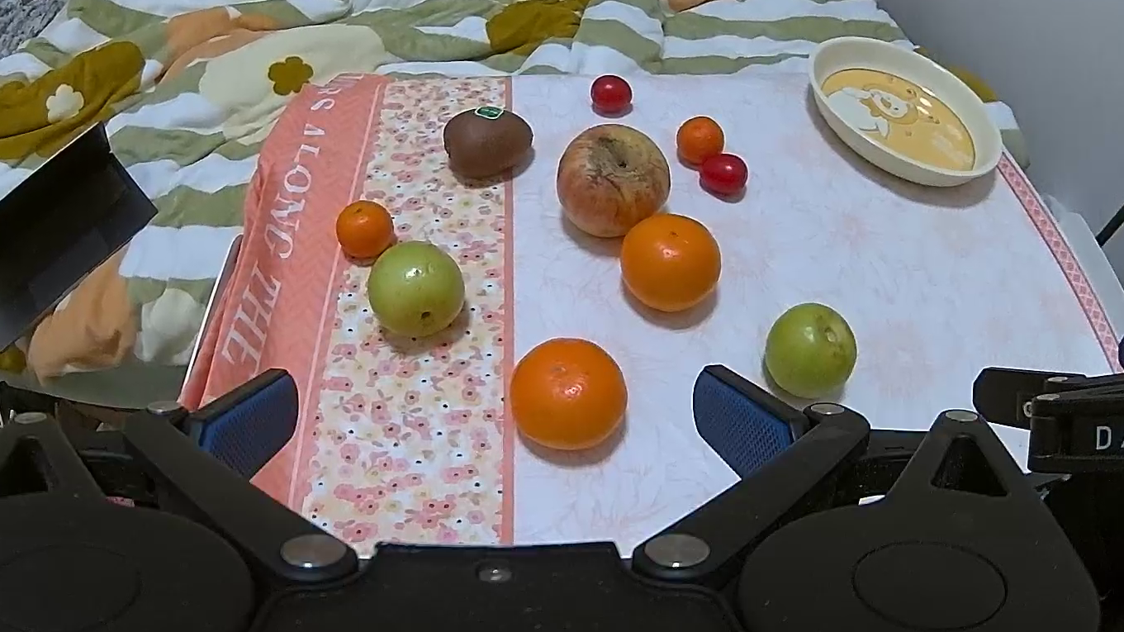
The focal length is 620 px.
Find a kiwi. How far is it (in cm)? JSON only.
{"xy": [486, 140], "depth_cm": 42.0}
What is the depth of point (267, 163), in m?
0.445
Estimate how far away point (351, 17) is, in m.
1.015
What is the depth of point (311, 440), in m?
0.311
